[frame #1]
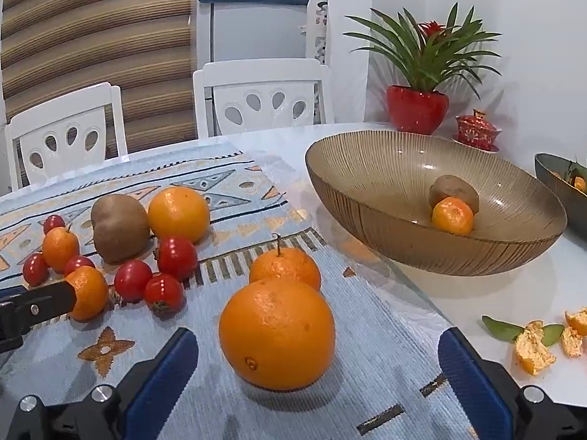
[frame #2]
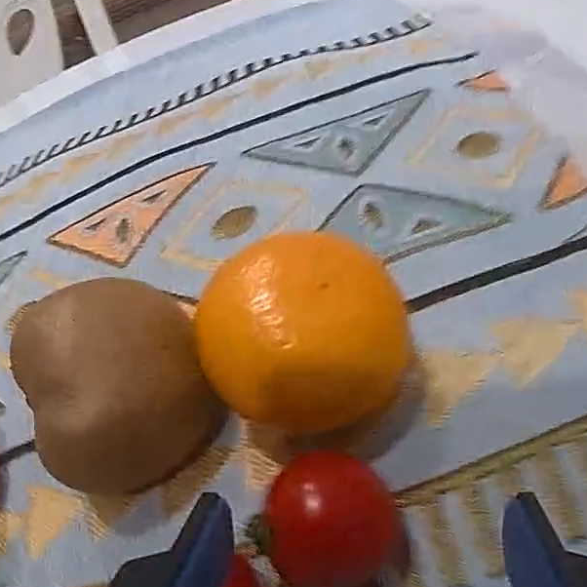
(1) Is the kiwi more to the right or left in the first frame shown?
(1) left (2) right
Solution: 1
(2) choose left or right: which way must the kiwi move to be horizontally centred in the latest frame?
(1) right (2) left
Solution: 1
